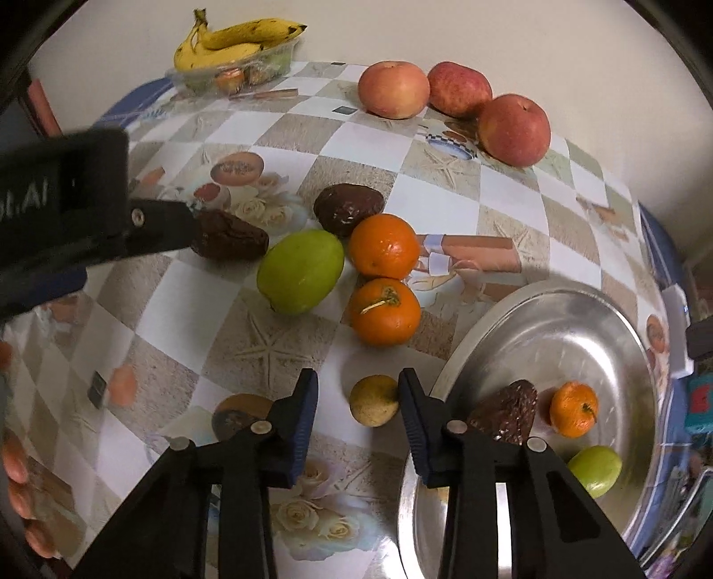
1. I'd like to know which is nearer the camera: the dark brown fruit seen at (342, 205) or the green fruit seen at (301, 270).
the green fruit
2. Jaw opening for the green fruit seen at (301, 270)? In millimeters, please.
48 mm
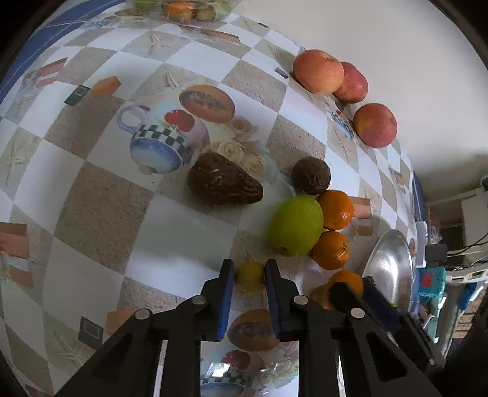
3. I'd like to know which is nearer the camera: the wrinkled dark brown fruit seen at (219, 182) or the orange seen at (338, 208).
the wrinkled dark brown fruit
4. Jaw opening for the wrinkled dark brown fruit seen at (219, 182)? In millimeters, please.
30 mm
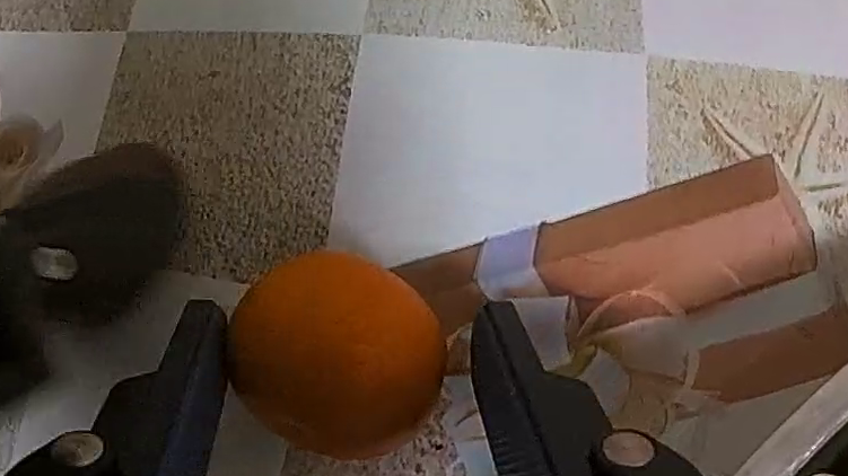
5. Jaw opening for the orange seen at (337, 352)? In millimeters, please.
36 mm
